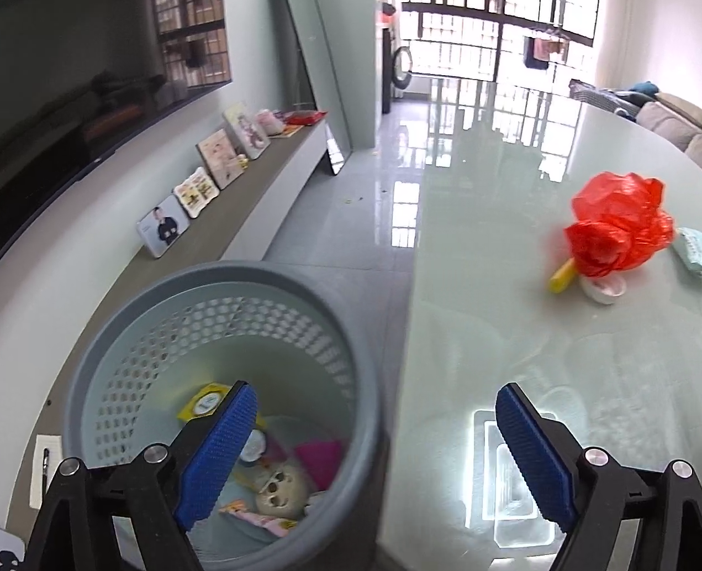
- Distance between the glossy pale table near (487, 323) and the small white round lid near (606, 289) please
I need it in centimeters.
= 10.7
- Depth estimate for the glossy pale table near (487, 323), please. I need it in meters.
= 0.208
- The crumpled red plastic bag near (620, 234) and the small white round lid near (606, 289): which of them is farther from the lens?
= small white round lid
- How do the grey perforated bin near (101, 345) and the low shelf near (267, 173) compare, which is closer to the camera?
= grey perforated bin
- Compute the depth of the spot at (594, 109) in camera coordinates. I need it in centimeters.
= 76.6
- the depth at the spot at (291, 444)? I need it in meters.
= 0.397
